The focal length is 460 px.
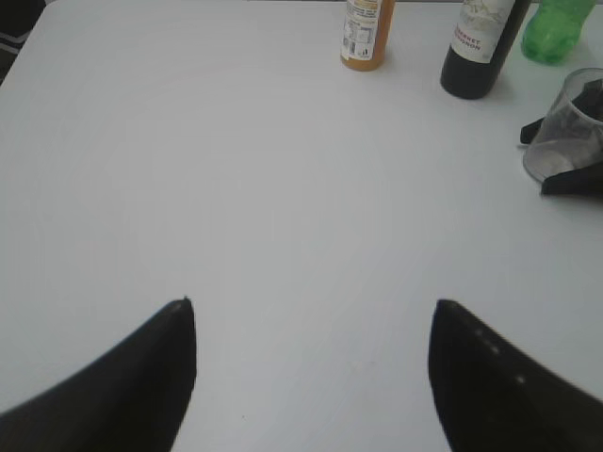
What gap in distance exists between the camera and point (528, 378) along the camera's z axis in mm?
81

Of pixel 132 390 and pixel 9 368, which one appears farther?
pixel 9 368

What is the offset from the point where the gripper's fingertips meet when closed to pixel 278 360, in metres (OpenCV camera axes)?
(-0.020, 0.071, 0.205)

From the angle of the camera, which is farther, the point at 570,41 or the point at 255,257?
the point at 570,41

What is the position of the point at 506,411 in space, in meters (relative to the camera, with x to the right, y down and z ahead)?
(0.034, 0.034, 0.079)

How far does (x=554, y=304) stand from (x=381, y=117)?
251mm

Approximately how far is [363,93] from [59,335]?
15.08 inches

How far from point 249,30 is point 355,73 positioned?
0.504 feet

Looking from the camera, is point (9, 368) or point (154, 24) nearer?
point (9, 368)

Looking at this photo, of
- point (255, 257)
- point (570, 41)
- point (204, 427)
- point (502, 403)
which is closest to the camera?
point (502, 403)

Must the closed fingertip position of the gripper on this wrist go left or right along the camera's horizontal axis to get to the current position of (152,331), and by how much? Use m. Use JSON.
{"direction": "left", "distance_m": 0.034}

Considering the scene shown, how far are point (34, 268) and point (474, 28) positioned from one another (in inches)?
17.50

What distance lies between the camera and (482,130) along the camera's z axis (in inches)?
19.40

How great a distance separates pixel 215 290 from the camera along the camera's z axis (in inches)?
14.08

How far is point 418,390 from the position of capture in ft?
1.030

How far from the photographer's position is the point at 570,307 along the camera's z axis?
0.359 m

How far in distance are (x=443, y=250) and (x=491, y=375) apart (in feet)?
1.029

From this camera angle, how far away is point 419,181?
0.441 m

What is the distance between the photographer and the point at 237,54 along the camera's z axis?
55.9 centimetres

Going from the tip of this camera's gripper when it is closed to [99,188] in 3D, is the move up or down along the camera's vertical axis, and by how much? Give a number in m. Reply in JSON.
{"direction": "up", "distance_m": 0.054}

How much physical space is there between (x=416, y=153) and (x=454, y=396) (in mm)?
386

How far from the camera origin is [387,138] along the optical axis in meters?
0.479

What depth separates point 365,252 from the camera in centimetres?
38.5

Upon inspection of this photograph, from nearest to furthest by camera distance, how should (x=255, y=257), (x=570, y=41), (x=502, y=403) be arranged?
(x=502, y=403), (x=255, y=257), (x=570, y=41)

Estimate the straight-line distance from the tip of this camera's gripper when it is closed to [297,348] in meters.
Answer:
0.220

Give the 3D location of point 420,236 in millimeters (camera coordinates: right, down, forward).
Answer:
(100, 21, 397)

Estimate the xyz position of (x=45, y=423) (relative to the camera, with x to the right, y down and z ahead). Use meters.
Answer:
(-0.037, 0.030, 0.067)
